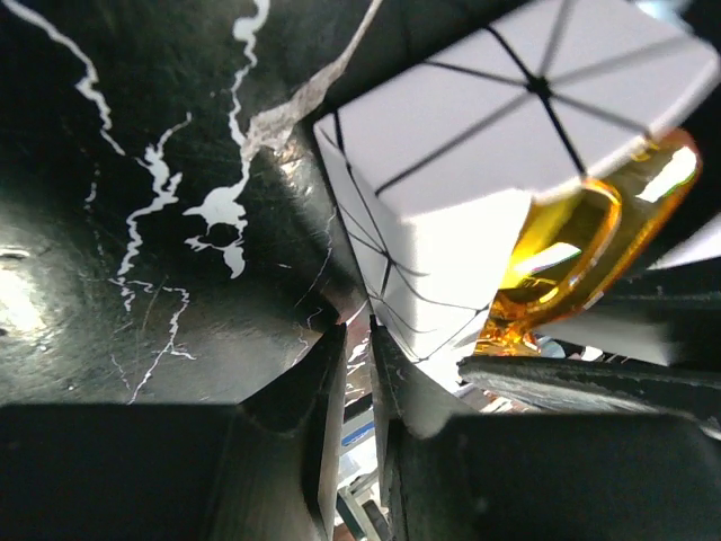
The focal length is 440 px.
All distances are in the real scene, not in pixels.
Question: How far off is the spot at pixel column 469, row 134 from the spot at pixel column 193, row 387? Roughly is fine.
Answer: Roughly 10 centimeters.

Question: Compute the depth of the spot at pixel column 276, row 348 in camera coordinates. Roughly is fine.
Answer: Approximately 13 centimeters.

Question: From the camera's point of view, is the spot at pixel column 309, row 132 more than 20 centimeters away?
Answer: no

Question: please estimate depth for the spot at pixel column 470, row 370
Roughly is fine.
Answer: Depth: 12 centimeters.

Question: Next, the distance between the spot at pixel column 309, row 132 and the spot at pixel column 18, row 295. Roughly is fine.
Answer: The distance is about 5 centimeters.

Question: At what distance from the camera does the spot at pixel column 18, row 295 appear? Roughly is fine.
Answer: 6 centimeters from the camera.

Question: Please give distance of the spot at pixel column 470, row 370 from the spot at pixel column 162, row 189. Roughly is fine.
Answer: Close to 9 centimeters.

